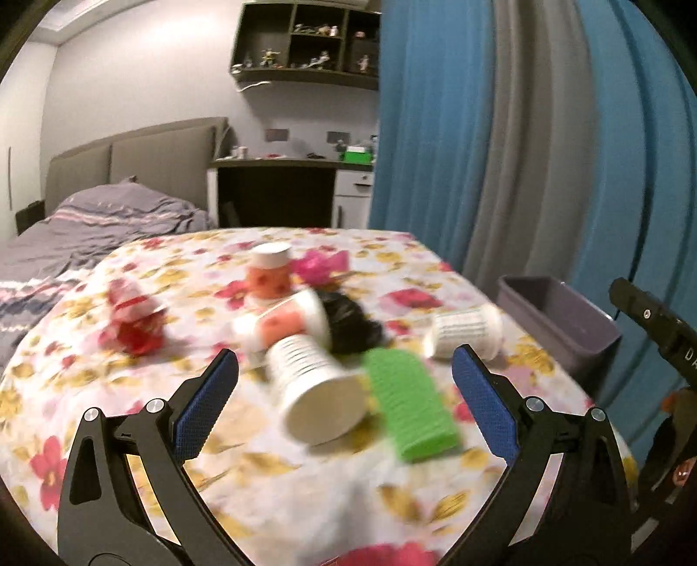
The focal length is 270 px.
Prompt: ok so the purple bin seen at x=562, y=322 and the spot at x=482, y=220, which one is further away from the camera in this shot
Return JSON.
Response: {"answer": "spot at x=482, y=220"}

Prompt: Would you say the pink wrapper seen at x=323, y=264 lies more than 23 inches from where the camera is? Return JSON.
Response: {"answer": false}

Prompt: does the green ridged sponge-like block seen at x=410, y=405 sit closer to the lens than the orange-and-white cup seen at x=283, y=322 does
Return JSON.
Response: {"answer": true}

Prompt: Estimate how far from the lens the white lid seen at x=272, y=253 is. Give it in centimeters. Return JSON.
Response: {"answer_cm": 31.7}

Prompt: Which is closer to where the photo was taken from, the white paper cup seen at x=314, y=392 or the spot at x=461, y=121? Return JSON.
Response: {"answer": "white paper cup seen at x=314, y=392"}

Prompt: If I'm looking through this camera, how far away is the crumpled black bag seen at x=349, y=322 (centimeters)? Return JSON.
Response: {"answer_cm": 25.0}

